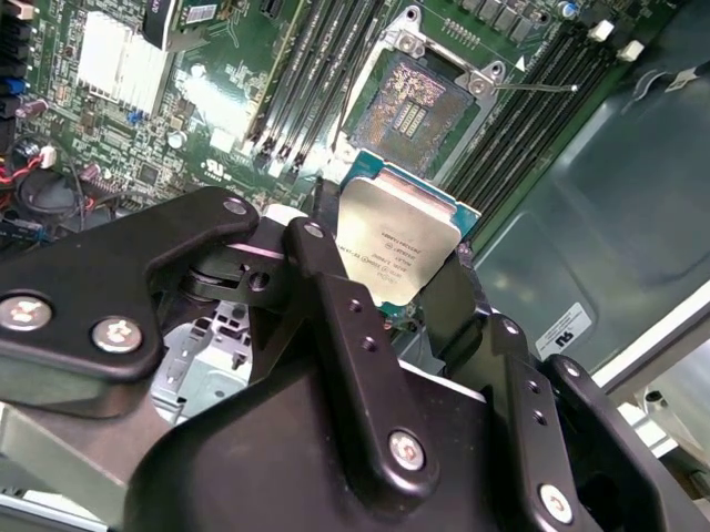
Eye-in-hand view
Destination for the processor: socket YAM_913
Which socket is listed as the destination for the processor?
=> Socket YAM_913
Taking depth into account, what's the distance between the spot at (x=115, y=29) and the cpu at (x=399, y=245)? Reply in plain English.
=> Straight line: 20.8 centimeters.
Please report the distance between the lens and the cpu at (x=399, y=245). Reply in plain English.
=> Maybe 14.6 centimeters.
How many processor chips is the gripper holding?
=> The gripper is holding one processor chip.
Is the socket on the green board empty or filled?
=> The socket is empty, with its contact area exposed.
Let me check the distance from the spot at (x=495, y=441) to the spot at (x=105, y=42). Reply in plain English.
=> It's about 27.4 centimeters.
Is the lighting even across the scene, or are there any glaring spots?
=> It is uneven, with bright glare on the upper left part of the green board.
